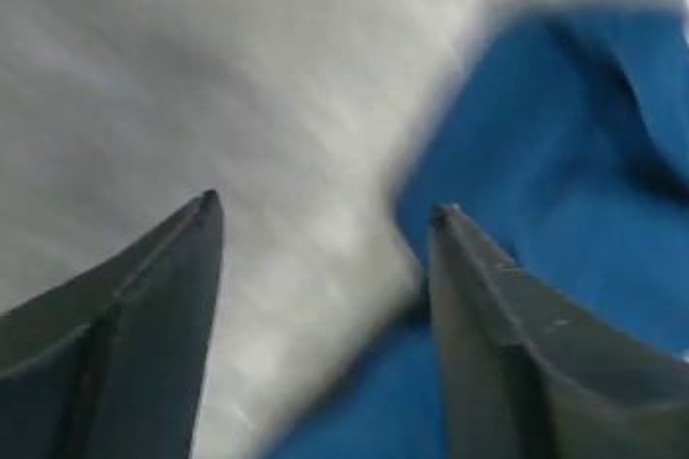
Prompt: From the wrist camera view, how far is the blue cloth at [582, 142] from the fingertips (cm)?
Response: 16.7 cm.

